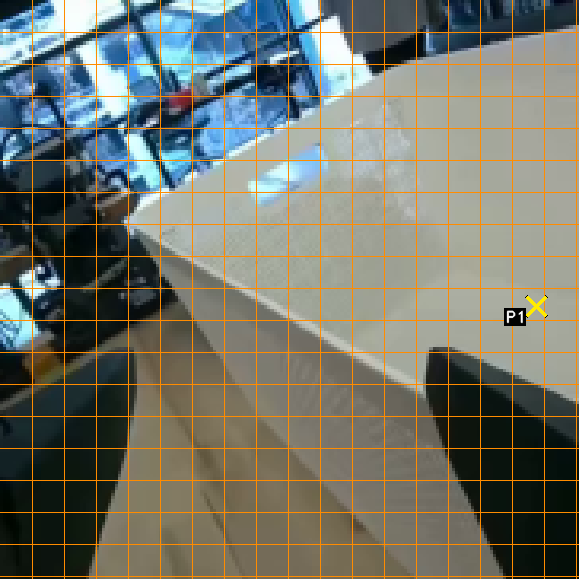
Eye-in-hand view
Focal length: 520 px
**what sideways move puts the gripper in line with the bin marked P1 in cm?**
24 right

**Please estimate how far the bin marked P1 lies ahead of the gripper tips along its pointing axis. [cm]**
32

